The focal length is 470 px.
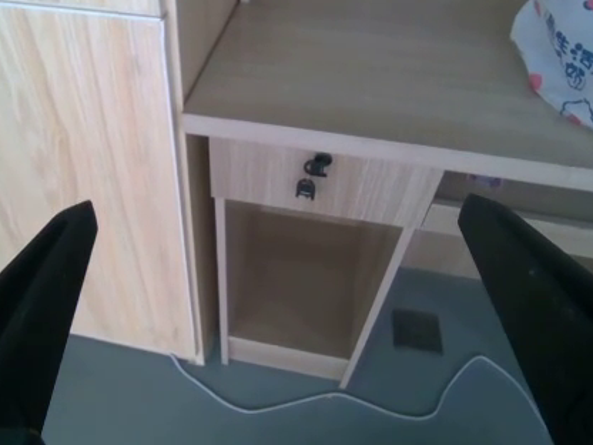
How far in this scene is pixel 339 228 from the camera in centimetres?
118.3

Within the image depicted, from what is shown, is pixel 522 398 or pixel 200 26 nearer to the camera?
pixel 200 26

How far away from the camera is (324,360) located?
0.988 meters

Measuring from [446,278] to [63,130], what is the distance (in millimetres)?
1014

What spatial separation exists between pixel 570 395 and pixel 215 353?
40.18 inches

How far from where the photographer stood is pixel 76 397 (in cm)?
94.1

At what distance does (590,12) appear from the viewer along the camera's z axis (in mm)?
579

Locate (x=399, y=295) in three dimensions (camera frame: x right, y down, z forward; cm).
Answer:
(24.9, 18.4, 122.7)

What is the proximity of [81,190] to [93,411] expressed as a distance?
53.5 centimetres

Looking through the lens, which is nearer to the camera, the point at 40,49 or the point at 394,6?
the point at 40,49

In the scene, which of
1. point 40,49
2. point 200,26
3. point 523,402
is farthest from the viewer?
point 523,402

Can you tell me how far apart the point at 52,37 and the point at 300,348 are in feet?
2.367

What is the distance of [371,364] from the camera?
110.0 cm

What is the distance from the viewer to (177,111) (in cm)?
55.4

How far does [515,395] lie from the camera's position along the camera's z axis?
1.109m

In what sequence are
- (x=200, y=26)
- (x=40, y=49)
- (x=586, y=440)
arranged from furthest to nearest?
(x=200, y=26) → (x=40, y=49) → (x=586, y=440)

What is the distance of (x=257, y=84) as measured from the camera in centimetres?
60.3

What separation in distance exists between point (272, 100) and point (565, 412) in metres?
0.529

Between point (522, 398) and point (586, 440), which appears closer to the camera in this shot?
point (586, 440)

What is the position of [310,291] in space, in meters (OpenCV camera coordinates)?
(0.024, 0.154, 1.063)

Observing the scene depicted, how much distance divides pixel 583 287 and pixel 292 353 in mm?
923

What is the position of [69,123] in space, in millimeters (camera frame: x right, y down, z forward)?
(-289, -126, 568)

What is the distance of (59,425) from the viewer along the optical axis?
90.0 cm
